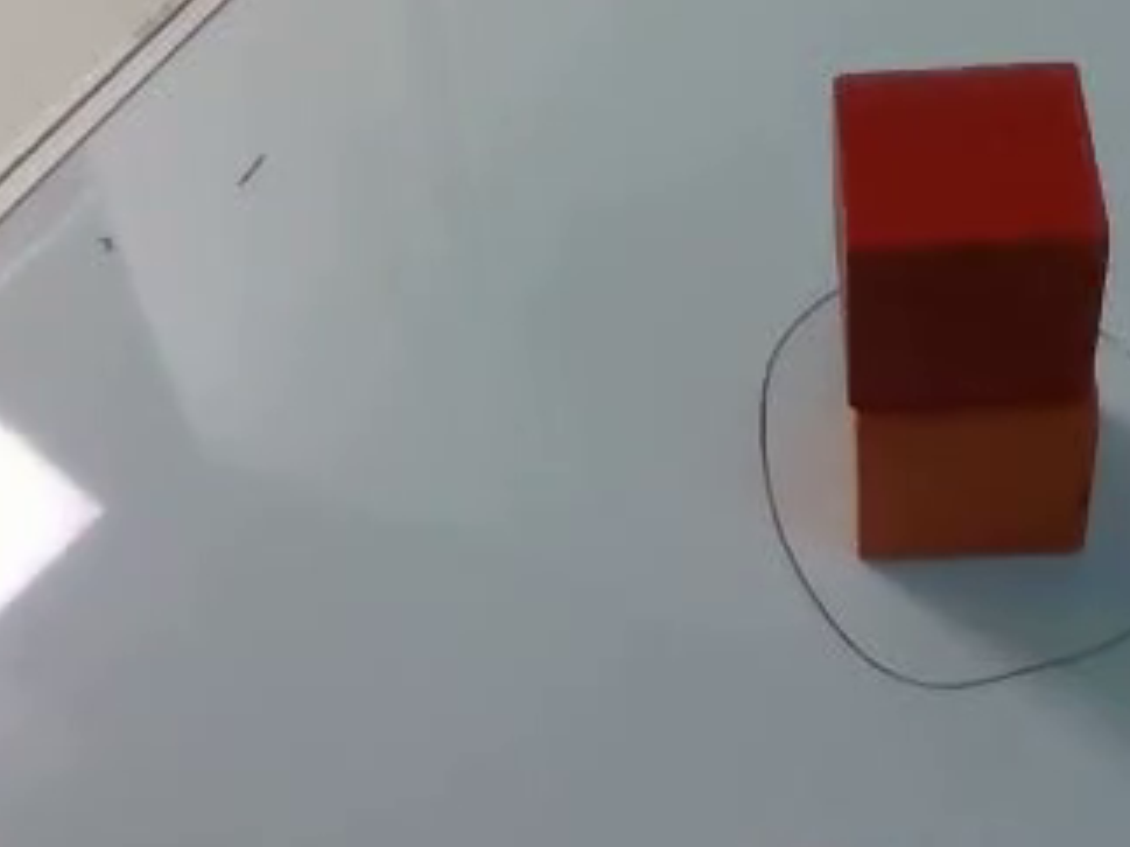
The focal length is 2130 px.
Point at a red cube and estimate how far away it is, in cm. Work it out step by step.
Position in the image: (970, 194)
Edges: (965, 71), (981, 403)
Apparent span = √((981 − 965)² + (403 − 71)²) = 332 px
Actual span ≈ 6.6 cm
Distance from the camera = focal length × actual span / apparent span = 2130 × 6.6 / 332 = 42.3 cm
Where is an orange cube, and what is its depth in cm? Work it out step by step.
Position in the image: (960, 481)
Edges: (858, 479), (1093, 468)
Apparent span = √((1093 − 858)² + (479 − 468)²) = 235 px
Actual span ≈ 4.9 cm
Distance from the camera = focal length × actual span / apparent span = 2130 × 4.9 / 235 = 44.4 cm
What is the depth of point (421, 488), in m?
0.498
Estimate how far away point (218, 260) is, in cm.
55.3
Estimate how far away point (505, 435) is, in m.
0.507
